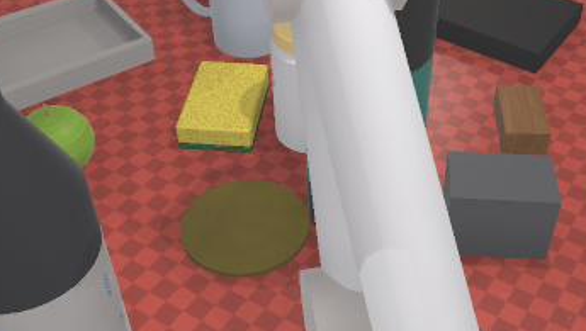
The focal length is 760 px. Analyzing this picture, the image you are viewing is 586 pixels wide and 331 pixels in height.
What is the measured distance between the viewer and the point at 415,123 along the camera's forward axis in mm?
301

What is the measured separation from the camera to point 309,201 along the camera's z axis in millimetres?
589

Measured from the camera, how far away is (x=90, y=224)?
0.37 metres

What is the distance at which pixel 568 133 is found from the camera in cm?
66.5

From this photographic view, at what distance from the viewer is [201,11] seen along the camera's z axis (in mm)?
786

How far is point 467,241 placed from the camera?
555 mm

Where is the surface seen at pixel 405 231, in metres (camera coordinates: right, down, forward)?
(0.043, 0.025, 0.287)

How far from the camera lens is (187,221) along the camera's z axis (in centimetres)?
59.9

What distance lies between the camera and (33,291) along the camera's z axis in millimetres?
354

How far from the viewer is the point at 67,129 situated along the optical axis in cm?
61.5
